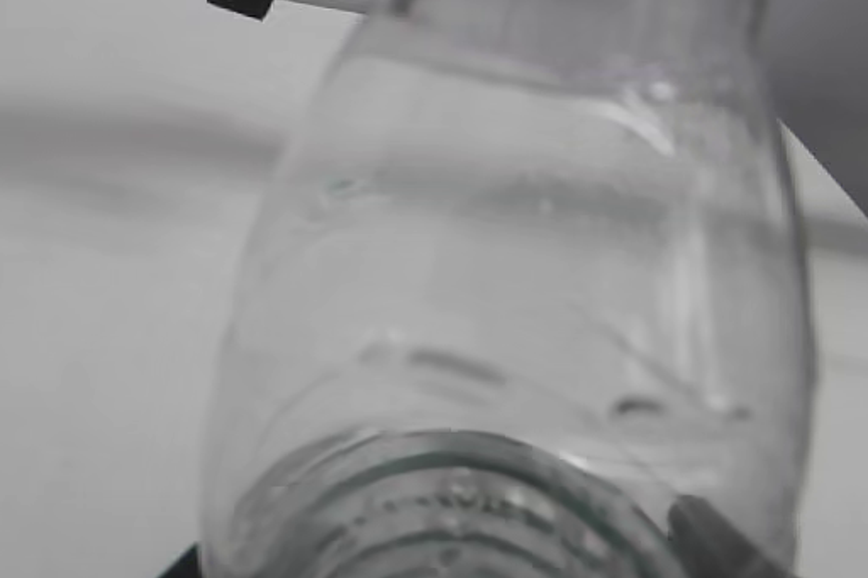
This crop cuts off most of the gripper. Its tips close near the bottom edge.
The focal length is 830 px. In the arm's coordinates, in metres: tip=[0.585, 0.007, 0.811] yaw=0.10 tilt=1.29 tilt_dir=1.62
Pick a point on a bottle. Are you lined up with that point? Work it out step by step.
Bottle: at (509, 419)
Spot straight below the gripper: below the picture
Error right in the picture ≈ 0.026 m
Error up in the picture ≈ 0.106 m
Picture right, in the arm's axes = (cos(yaw), sin(yaw)) = (cos(0.10), sin(0.10)) = (0.995, 0.100)
Picture up, in the arm's axes = (-sin(yaw), cos(yaw)) = (-0.100, 0.995)
Move = error right · picture right + error up · picture up = 0.026 · (0.995, 0.100) + 0.106 · (-0.100, 0.995) = (0.015, 0.108) m
New position = tip + move = (0.585, 0.007) + (0.015, 0.108) = (0.600, 0.115) m
Distance to move = √(0.015² + 0.108²) = 0.109 m
Lined up (within 0.02 m)? 0.109 ≥ 0.02, so no
